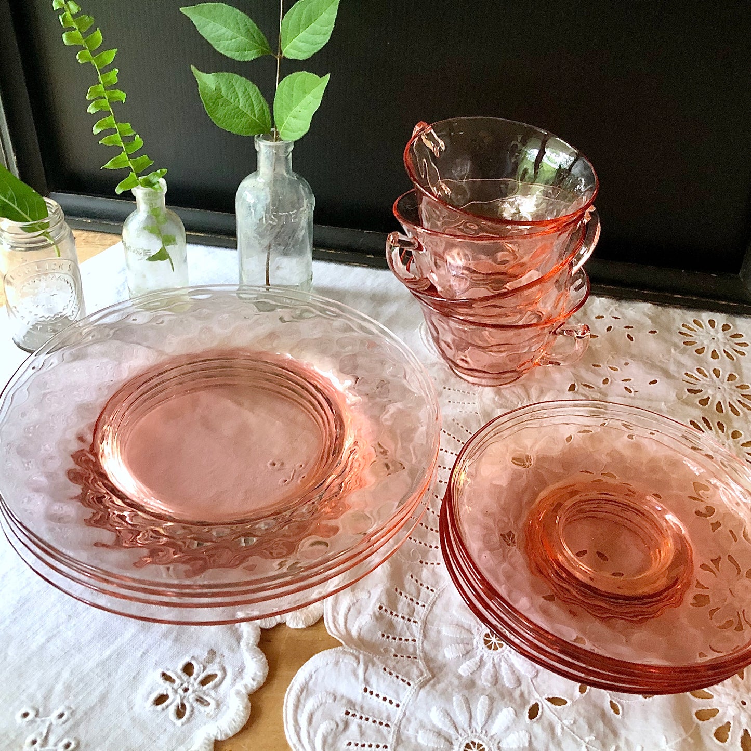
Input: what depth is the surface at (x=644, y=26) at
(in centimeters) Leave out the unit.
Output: 58.9
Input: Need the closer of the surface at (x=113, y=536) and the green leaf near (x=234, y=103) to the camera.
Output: surface at (x=113, y=536)
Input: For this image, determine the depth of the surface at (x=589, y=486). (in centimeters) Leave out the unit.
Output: 50.9
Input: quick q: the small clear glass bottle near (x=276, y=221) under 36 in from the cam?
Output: Yes
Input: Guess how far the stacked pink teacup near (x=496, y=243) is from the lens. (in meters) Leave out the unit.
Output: 0.540
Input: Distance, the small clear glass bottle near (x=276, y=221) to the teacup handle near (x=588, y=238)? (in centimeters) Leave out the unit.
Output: 17.1
